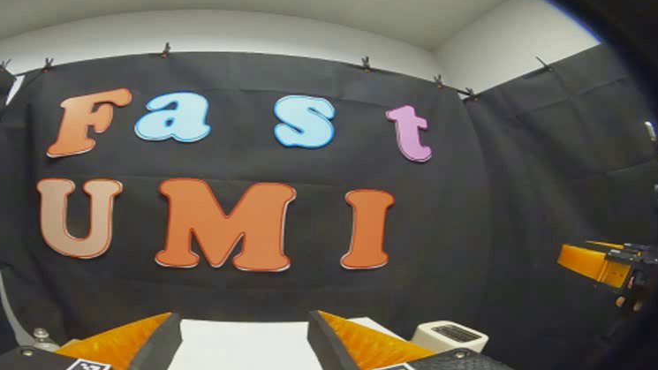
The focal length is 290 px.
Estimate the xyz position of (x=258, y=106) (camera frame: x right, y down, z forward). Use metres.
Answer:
(-0.211, -0.288, 0.850)

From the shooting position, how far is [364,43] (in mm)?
1635

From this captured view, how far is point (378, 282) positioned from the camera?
2.864 ft

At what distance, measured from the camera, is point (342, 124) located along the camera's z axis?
922 mm

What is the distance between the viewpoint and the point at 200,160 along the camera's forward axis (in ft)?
2.478

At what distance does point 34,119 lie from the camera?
0.580 m

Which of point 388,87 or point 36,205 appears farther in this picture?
point 388,87

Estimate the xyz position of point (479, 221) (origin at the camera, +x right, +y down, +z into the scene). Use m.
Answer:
(0.652, 0.150, 1.073)

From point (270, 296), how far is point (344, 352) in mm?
731

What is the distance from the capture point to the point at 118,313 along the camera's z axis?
58.8 centimetres

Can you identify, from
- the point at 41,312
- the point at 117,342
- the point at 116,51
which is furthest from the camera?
the point at 116,51

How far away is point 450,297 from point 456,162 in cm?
59.2

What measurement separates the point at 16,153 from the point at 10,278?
0.556 meters

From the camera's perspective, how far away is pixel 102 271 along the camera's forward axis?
23.20 inches

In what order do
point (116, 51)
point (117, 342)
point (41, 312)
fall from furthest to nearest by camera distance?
1. point (116, 51)
2. point (41, 312)
3. point (117, 342)

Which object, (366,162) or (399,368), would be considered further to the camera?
(366,162)

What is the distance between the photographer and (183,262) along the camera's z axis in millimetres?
679

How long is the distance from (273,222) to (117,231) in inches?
18.28

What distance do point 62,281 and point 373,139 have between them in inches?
45.69

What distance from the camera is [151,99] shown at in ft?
2.443

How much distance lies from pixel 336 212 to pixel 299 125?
0.321m

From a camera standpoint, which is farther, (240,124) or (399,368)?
(240,124)

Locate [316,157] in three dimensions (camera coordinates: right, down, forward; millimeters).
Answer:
(-36, -95, 865)
